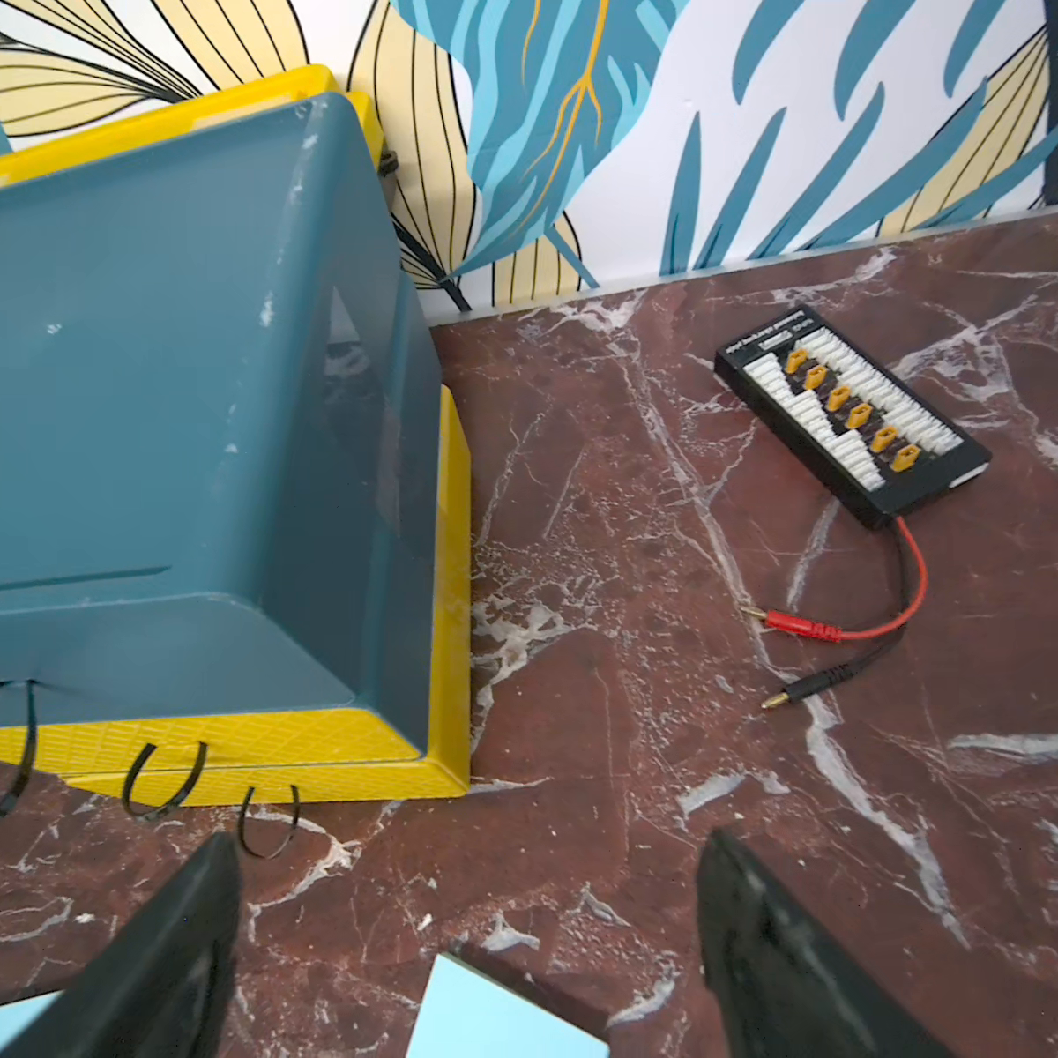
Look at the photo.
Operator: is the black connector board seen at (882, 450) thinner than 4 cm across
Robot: no
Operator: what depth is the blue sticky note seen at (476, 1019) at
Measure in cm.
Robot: 25 cm
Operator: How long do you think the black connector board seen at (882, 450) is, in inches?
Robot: 6 in
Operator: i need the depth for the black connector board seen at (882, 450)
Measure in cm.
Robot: 33 cm
